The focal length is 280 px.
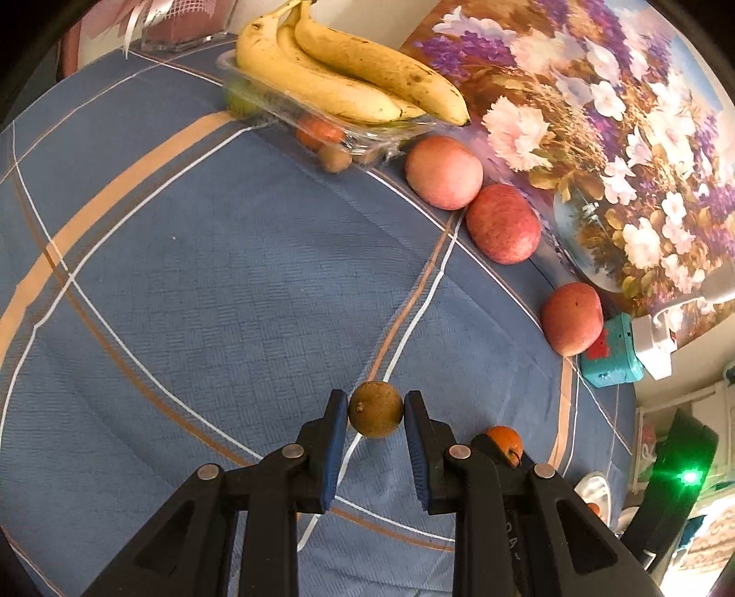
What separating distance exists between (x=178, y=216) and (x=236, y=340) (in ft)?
0.301

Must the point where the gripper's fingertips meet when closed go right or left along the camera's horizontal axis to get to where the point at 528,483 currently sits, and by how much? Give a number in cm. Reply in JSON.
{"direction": "right", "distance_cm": 4.5}

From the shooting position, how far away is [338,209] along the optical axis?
0.192 meters

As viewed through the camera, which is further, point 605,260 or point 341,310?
point 605,260

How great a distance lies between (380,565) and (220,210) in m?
0.248

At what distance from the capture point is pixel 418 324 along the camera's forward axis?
192 mm

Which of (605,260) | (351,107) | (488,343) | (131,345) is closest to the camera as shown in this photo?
(131,345)

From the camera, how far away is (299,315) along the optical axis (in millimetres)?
158

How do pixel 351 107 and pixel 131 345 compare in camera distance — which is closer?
pixel 131 345

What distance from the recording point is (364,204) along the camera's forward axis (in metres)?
0.205

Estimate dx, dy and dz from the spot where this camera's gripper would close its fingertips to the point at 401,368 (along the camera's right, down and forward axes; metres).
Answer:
(0.019, -0.006, 0.047)

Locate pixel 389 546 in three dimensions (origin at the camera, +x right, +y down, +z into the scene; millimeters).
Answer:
(11, 140, 136)

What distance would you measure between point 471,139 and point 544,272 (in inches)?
7.41

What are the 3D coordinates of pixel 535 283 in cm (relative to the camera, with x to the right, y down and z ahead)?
(19.5, -4.7, 29.4)

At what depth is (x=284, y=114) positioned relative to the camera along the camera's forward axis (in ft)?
0.533

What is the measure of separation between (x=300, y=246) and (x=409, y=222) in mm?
96

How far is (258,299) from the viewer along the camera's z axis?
0.491 ft

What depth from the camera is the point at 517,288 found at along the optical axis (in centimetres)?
26.6

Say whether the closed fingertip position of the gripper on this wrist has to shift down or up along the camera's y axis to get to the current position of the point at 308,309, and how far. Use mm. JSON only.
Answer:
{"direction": "up", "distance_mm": 43}

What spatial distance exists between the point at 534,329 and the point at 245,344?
264 mm

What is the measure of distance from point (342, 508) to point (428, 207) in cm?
24.3

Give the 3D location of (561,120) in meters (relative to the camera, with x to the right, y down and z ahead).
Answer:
(0.188, -0.201, 0.177)

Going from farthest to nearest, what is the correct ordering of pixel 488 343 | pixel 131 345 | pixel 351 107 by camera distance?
pixel 488 343
pixel 351 107
pixel 131 345

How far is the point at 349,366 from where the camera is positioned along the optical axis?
0.163 meters

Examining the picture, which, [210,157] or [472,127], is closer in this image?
[210,157]

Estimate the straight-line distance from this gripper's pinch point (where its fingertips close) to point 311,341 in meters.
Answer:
0.049

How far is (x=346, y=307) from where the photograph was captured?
17.2 cm
